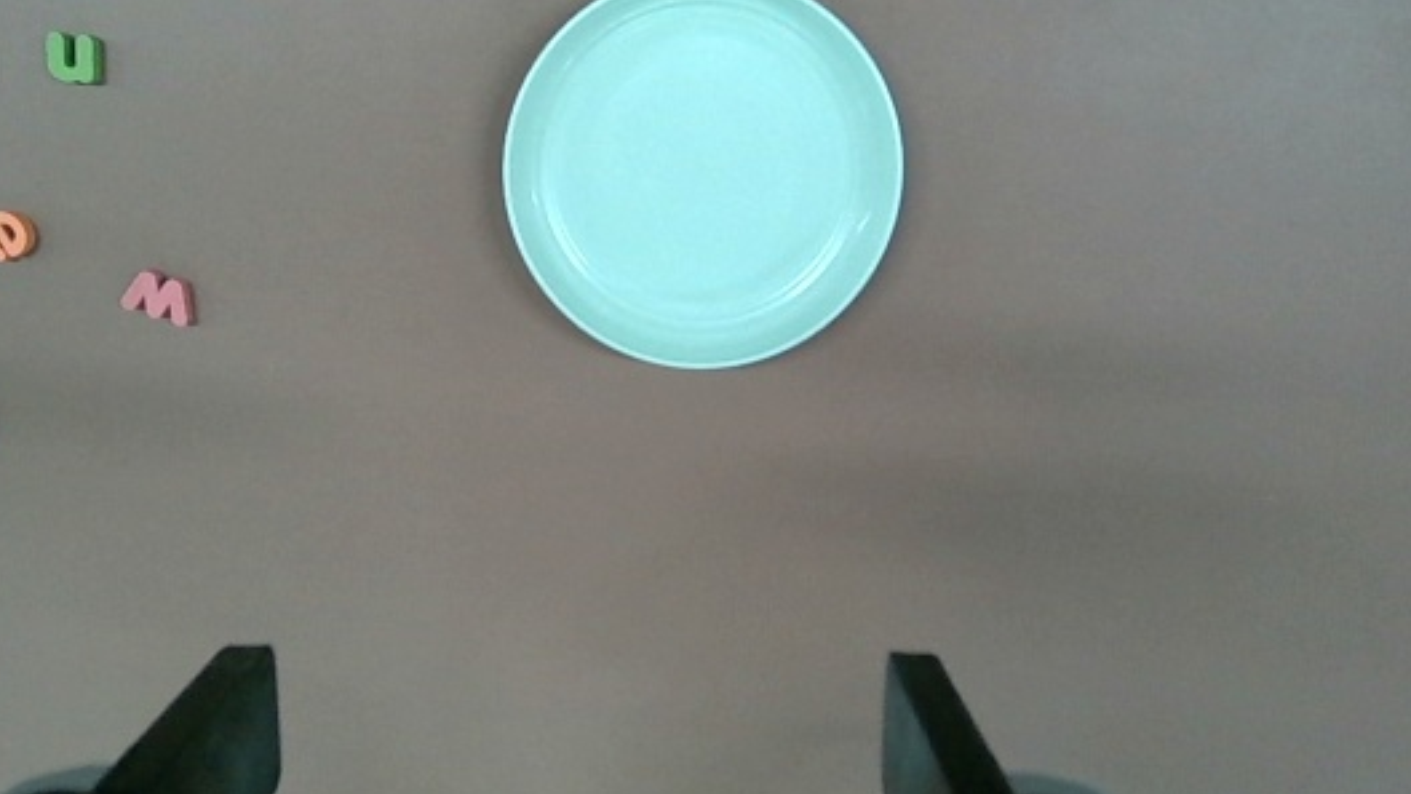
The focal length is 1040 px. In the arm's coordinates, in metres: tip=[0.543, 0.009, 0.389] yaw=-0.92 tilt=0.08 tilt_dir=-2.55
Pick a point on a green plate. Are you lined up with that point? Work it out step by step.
Green plate: at (704, 169)
Going straight down, the gripper lands at: (634, 269)
Error right in the picture ≈ 0.037 m
Error up in the picture ≈ 0.052 m
Picture right, in the arm's axes = (cos(yaw), sin(yaw)) = (cos(-0.92), sin(-0.92)) = (0.606, -0.796)
Picture up, in the arm's axes = (-sin(yaw), cos(yaw)) = (0.796, 0.606)
Move = error right × picture right + error up × picture up = 0.037 × (0.606, -0.796) + 0.052 × (0.796, 0.606) = (0.064, 0.002) m
New position = tip + move = (0.543, 0.009) + (0.064, 0.002) = (0.607, 0.011) m
Distance to move = √(0.064² + 0.002²) = 0.064 m
Lined up (within 0.02 m)? 0.064 ≥ 0.02, so no
